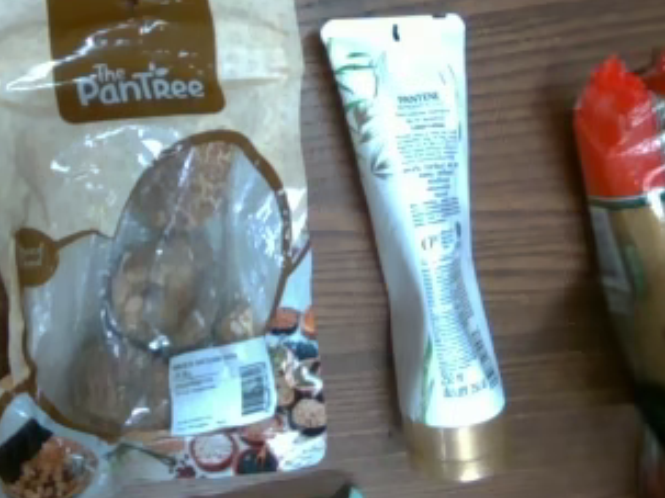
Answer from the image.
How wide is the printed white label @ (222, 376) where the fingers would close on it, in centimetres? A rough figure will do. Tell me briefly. The estimated width of the printed white label @ (222, 376) is 5cm.
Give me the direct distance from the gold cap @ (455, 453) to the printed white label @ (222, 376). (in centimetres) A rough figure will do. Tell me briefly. The real-world distance between the gold cap @ (455, 453) and the printed white label @ (222, 376) is approximately 11cm.
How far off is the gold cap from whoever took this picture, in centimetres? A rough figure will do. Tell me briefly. In this image, the depth of the gold cap is roughly 31cm.
